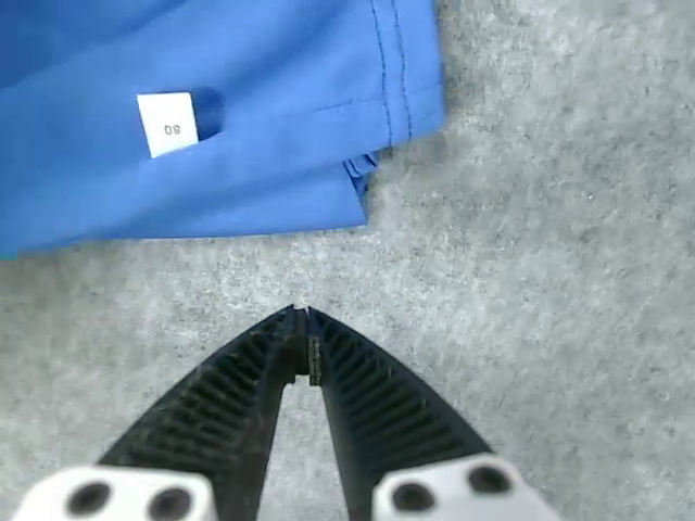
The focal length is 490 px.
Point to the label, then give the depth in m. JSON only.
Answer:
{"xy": [168, 126], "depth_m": 0.154}

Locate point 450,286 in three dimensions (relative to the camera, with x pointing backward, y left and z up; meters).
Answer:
(-0.175, -0.039, -0.012)

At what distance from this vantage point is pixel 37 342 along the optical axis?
0.600 ft

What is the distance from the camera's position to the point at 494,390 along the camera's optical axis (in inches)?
7.31

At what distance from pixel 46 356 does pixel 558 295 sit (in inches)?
7.42

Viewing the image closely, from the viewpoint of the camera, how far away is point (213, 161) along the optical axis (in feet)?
0.503

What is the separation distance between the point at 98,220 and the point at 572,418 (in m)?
0.184

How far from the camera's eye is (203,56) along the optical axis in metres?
0.149

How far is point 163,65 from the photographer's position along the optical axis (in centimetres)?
15.1

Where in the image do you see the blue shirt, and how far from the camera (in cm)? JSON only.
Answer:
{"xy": [217, 107], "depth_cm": 15.3}

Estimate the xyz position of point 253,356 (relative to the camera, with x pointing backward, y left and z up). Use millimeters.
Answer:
(-111, 20, -23)

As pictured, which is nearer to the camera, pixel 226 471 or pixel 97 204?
pixel 226 471

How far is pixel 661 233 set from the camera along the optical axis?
0.552 ft

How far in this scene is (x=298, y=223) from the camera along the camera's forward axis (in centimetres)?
16.5

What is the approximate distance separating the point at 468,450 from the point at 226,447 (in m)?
0.041

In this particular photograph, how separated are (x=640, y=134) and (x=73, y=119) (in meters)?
0.181

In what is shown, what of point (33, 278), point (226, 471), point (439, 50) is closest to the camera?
point (226, 471)

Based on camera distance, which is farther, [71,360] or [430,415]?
[71,360]

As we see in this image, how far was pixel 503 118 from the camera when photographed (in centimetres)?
15.9
